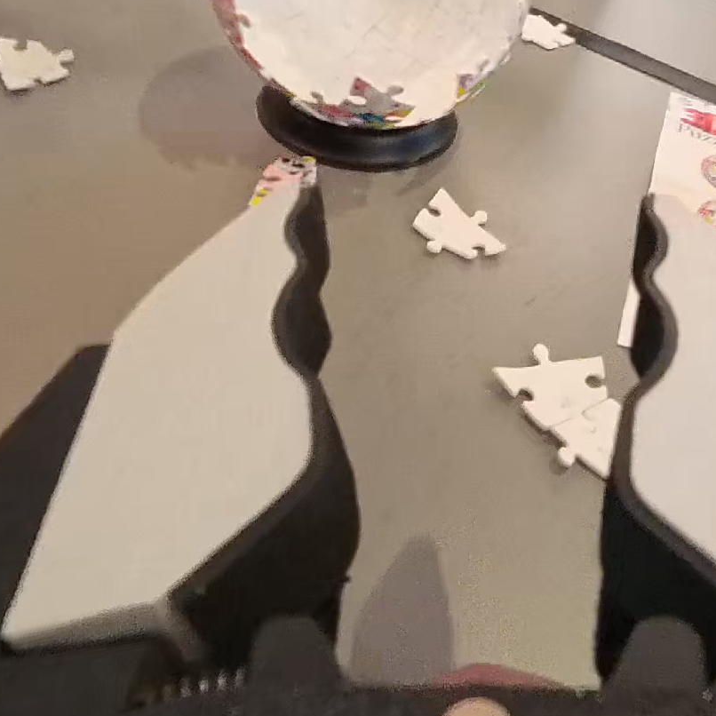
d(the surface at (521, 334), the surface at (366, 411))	6.4 cm
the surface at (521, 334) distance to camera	24.9 cm
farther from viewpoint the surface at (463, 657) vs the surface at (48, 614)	the surface at (463, 657)
